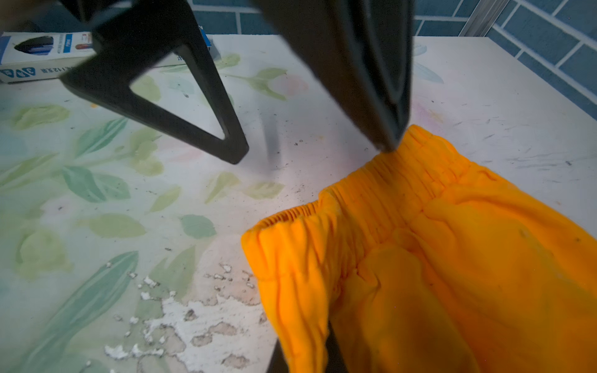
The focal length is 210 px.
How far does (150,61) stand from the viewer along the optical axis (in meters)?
0.082

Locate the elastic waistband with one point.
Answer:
[403,174]

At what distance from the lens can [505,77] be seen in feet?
1.026

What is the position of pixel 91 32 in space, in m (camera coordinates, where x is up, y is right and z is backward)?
(0.051, -0.072, -0.072)

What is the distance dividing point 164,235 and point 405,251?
0.161 meters

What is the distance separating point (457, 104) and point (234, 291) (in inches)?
12.29

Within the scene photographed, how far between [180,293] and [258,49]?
27.1 cm

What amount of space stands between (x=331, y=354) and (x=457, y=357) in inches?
3.52

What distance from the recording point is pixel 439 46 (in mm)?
340

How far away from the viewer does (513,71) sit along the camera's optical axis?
1.068ft

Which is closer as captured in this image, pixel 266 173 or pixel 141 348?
pixel 141 348

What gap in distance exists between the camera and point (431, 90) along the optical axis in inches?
10.57

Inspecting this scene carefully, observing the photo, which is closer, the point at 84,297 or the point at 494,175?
the point at 84,297

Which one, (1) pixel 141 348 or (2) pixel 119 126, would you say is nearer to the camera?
(1) pixel 141 348

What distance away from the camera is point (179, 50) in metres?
0.089

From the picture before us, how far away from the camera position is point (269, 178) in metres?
0.171

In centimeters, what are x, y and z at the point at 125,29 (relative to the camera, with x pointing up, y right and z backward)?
(5.5, -6.3, -7.5)

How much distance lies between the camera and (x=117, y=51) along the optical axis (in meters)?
0.076
